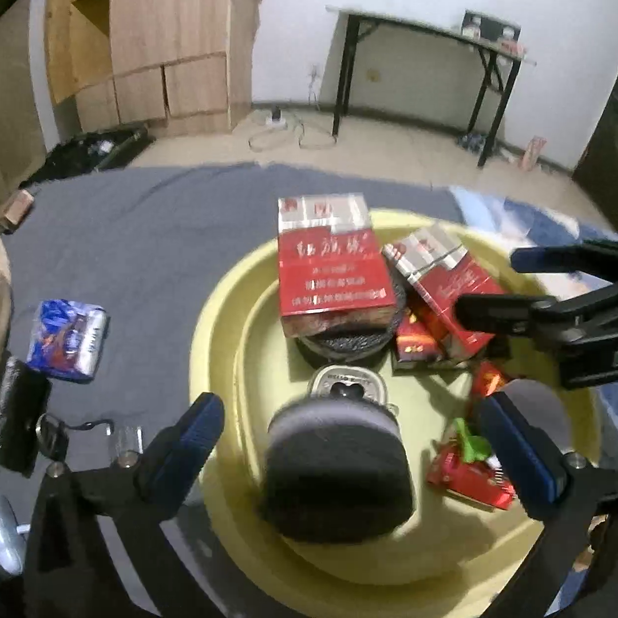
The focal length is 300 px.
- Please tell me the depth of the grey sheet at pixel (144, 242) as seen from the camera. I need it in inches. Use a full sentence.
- The grey sheet at pixel (144, 242) appears at a camera distance of 8.7 inches.
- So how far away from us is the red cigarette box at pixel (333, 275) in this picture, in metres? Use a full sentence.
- From the lens, the red cigarette box at pixel (333, 275) is about 0.147 metres away.
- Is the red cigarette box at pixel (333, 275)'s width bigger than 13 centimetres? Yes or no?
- No
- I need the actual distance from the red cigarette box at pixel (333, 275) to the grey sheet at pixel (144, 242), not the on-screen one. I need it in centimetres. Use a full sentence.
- The distance from the red cigarette box at pixel (333, 275) to the grey sheet at pixel (144, 242) is 19.6 centimetres.
